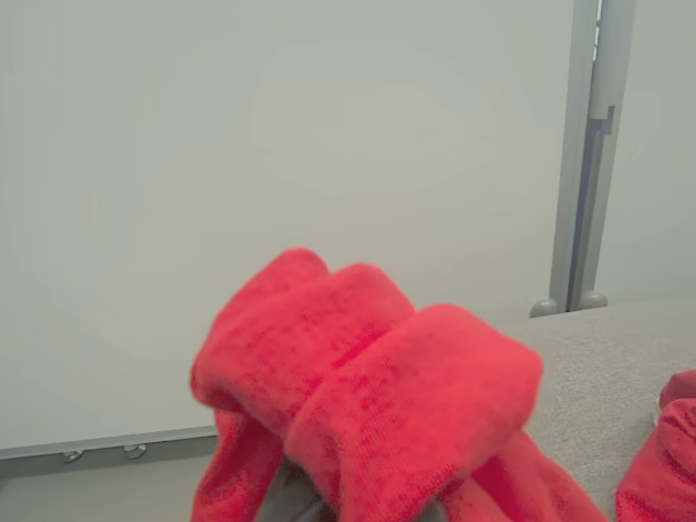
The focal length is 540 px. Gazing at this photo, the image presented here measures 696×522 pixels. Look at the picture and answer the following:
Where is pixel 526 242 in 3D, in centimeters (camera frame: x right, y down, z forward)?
(25.5, -2.5, 78.7)

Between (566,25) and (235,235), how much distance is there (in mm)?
482

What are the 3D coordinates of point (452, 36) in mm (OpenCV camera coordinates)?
(123, -261, 689)

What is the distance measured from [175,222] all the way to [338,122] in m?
0.252

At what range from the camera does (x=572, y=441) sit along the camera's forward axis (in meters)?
0.353

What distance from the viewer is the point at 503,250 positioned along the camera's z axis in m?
0.790

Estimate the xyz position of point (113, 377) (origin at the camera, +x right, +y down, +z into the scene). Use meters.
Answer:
(-0.365, 0.179, 0.818)

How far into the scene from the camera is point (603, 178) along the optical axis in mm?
760

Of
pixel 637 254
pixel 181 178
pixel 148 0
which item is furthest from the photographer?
pixel 637 254

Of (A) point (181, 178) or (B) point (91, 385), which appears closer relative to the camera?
(A) point (181, 178)

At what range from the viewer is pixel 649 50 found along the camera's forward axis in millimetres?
705

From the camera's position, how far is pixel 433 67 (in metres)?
0.698

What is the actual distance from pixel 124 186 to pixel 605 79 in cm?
62.4

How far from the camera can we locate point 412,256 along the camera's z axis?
78.3cm

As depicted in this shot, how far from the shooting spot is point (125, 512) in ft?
2.611

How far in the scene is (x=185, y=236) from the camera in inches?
29.49

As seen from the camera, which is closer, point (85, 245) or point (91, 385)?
point (85, 245)

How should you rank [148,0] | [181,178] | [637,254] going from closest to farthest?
[148,0] → [181,178] → [637,254]

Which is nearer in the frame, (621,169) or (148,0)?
(148,0)

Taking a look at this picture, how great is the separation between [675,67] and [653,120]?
0.064 m

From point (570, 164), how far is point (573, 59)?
0.127 m

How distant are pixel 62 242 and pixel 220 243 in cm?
21.0

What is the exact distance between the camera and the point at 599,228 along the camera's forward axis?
785 mm
